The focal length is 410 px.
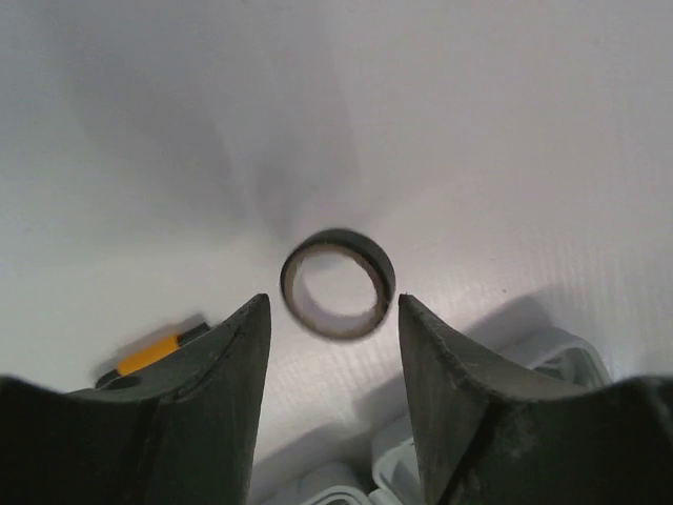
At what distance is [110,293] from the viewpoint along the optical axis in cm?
17.1

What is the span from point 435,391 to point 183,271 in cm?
12.1

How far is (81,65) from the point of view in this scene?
14.3 cm

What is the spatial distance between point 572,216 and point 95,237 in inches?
8.16

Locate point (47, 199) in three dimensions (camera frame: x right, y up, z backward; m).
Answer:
(-0.113, 0.021, -0.156)

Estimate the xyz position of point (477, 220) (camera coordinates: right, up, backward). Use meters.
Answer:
(0.062, 0.015, -0.182)

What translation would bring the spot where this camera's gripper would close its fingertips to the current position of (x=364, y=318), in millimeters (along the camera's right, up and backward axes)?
(14, -12, -41)

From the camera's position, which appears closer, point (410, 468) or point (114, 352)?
point (114, 352)

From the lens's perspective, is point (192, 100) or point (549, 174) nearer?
point (192, 100)

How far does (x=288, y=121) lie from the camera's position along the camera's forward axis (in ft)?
0.519

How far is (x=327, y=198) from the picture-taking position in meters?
0.170

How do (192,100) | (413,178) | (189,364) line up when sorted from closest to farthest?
(189,364) → (192,100) → (413,178)

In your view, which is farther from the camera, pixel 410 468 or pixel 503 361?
pixel 410 468

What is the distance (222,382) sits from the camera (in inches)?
3.43

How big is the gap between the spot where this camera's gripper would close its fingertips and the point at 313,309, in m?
0.039

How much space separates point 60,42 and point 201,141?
0.055 m

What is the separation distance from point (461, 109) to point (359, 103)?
4.2 centimetres

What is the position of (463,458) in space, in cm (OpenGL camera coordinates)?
(2.2, -3.7, -7.2)

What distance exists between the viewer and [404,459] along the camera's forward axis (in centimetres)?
21.0

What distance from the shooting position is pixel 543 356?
0.624 ft

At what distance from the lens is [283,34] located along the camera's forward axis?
14.8 cm

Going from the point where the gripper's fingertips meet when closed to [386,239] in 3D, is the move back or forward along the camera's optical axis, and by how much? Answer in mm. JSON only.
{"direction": "forward", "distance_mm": 30}

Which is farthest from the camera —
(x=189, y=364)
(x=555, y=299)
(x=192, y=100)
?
(x=555, y=299)

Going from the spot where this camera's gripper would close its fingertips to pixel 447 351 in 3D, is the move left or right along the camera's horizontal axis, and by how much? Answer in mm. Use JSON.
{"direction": "right", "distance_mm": 26}

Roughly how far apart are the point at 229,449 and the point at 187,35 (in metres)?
0.136

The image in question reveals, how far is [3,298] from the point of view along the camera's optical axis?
0.166 metres

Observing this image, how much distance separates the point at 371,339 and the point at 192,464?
13.1 centimetres
